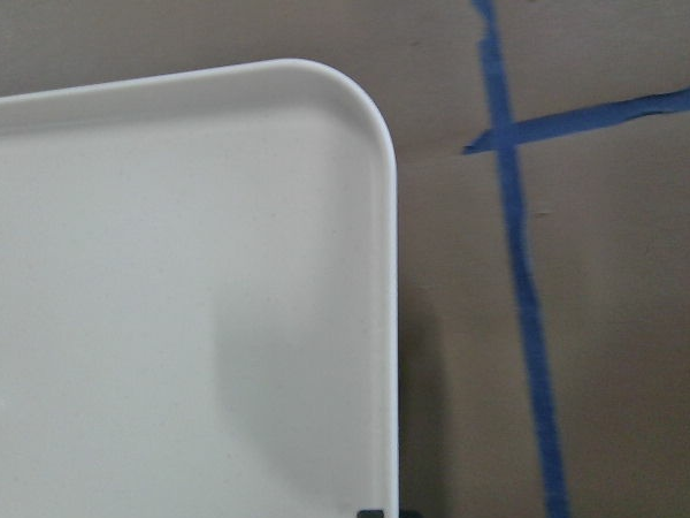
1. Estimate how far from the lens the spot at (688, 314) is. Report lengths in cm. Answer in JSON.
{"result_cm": 21.6}
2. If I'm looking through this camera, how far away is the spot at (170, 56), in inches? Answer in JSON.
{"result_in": 12.5}
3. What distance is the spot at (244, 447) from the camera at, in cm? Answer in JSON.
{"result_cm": 20.4}
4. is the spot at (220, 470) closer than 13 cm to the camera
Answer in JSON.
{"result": false}
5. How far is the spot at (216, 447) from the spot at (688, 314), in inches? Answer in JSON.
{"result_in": 7.7}
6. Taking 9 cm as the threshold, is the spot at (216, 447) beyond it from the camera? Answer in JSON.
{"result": true}
